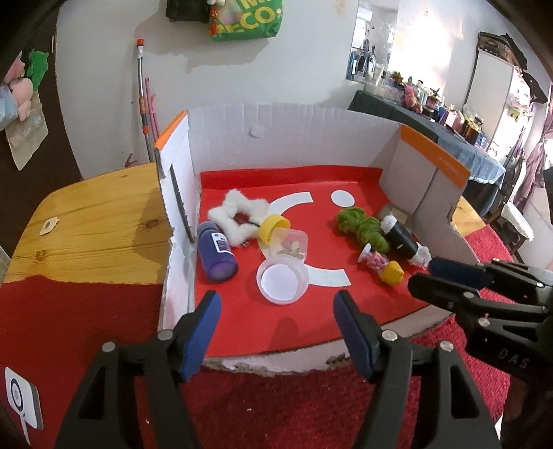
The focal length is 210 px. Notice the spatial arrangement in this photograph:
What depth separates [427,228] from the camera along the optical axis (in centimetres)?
21.7

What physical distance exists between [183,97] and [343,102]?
0.94 m

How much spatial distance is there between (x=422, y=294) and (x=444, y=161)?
160 millimetres

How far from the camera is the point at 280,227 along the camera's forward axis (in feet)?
0.65

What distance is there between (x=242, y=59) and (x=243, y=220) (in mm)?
1071

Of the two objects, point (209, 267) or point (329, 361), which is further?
point (209, 267)

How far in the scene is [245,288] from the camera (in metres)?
0.17

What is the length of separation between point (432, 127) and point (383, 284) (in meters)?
0.95

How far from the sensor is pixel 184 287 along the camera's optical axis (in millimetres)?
150

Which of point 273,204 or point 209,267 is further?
point 273,204

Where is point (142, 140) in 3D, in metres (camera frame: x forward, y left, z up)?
(0.959, 0.792, 0.584)

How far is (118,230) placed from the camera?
8.26 inches

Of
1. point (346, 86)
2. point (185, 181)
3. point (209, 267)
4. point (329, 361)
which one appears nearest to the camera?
point (329, 361)

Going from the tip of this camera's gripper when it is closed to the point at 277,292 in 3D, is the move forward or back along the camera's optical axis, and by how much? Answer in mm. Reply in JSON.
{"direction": "forward", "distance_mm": 31}

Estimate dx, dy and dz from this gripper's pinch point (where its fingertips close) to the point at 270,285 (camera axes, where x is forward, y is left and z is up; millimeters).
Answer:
(35, 5, -2)

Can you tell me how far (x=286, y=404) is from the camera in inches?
4.54

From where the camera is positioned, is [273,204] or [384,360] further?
[273,204]

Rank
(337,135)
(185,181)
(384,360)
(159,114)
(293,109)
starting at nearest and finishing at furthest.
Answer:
(384,360) → (185,181) → (293,109) → (337,135) → (159,114)

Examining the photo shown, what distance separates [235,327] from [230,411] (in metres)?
0.07

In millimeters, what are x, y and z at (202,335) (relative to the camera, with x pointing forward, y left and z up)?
(82, 33, -42)

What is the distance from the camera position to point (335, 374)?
5.16 inches

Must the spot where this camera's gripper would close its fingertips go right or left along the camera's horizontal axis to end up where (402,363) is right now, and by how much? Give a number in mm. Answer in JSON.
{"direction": "right", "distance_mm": 44}

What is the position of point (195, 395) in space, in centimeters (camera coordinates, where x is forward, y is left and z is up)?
(11.2, 5.8, -11.1)

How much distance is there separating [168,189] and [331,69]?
4.148 ft

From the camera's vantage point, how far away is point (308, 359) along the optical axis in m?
0.11

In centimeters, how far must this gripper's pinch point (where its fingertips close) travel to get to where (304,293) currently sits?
3.6

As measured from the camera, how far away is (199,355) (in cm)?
7.6
